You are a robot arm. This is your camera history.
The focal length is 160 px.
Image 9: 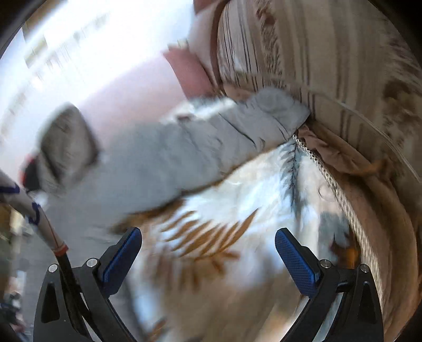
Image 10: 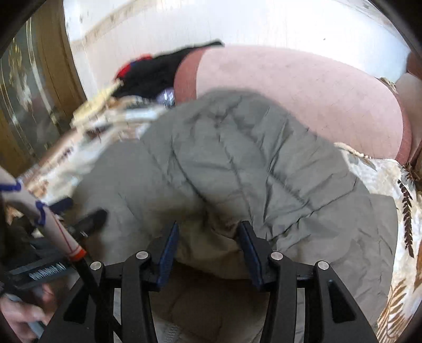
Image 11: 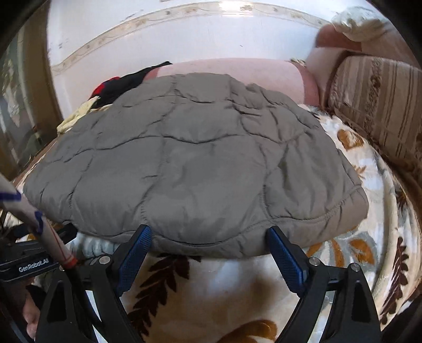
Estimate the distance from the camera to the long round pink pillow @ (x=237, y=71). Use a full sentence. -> The long round pink pillow @ (x=237, y=71) is at a depth of 54.1 centimeters.
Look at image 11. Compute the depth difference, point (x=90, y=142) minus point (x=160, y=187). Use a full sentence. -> How much farther point (x=90, y=142) is than point (x=160, y=187) from the camera: 4.7 centimeters.
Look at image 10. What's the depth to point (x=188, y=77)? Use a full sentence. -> The camera is separated from point (x=188, y=77) by 41.0 centimeters.
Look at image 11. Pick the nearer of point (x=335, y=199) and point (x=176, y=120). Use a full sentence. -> For point (x=335, y=199) versus point (x=176, y=120), closer to the camera is point (x=335, y=199).
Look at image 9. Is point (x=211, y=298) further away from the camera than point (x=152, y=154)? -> No
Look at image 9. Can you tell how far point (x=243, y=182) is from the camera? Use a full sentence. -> Seen from the camera, point (x=243, y=182) lies at a depth of 22.2 centimeters.
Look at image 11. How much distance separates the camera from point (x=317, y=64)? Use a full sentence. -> Point (x=317, y=64) has a depth from the camera of 52.7 centimeters.
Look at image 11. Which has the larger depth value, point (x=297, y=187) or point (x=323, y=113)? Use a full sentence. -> Of the two, point (x=297, y=187) and point (x=323, y=113), the farther is point (x=323, y=113).
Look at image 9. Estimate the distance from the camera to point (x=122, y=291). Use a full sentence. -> From where the picture was taken, point (x=122, y=291) is about 15.0 centimeters away.
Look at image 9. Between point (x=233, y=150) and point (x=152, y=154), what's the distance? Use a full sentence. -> A string stretched from point (x=233, y=150) to point (x=152, y=154) would measure 12.3 centimeters.
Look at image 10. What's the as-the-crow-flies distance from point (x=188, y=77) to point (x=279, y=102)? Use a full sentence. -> Measured point to point, point (x=188, y=77) and point (x=279, y=102) are 27.2 centimeters apart.
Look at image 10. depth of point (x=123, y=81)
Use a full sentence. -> Point (x=123, y=81) is at a depth of 56.3 centimeters.
